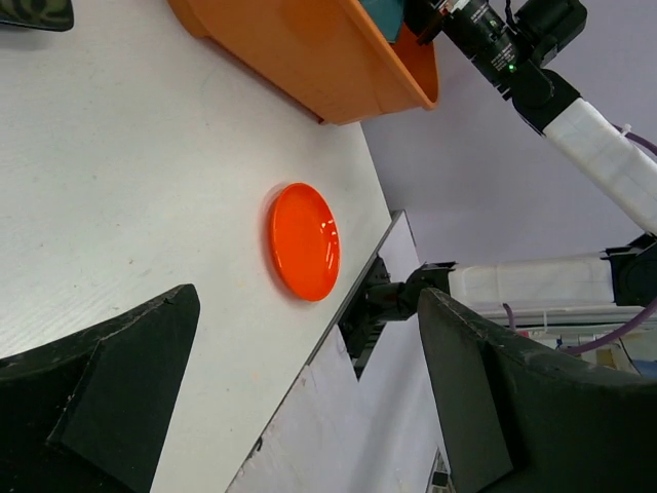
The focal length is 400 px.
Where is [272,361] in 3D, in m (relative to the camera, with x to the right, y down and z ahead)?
(-0.053, 0.122, 0.443)

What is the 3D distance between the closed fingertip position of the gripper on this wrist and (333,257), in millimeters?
414

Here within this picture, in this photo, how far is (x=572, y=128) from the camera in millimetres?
469

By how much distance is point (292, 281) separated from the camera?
0.480 m

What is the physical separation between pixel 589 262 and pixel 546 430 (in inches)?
20.11

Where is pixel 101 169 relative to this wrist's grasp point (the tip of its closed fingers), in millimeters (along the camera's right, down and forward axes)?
(-161, -78, 154)

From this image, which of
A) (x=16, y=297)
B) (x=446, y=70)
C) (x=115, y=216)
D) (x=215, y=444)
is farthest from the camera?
(x=446, y=70)

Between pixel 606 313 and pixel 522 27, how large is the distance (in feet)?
1.174

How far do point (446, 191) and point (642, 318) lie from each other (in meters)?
0.442

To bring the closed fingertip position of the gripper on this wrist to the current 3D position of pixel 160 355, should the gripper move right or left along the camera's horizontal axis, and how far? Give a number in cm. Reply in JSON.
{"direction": "left", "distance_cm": 4.1}

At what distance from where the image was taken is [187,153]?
0.378m

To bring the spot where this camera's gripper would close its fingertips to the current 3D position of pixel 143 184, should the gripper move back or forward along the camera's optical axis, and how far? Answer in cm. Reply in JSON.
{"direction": "forward", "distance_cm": 18.3}

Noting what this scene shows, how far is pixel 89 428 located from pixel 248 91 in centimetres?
45.0

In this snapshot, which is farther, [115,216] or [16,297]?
[115,216]

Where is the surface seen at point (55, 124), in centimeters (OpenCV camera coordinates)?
(-18.5, -8.8, 27.9)

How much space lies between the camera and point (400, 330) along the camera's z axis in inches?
31.10

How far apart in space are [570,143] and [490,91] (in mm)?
275

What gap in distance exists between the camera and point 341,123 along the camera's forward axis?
602 millimetres

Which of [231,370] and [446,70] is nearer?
[231,370]

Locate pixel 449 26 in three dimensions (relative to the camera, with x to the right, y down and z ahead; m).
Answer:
(0.155, -0.270, 0.482)

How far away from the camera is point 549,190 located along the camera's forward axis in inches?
29.58

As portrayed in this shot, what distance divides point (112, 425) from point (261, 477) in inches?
14.33

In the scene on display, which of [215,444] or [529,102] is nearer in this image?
[215,444]

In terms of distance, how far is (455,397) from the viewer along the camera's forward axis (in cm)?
10.7

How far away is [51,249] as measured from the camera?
26.6 centimetres

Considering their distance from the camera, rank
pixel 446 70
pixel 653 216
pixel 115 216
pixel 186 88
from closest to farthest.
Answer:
pixel 115 216 → pixel 186 88 → pixel 653 216 → pixel 446 70

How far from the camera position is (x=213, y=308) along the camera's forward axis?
1.247 ft
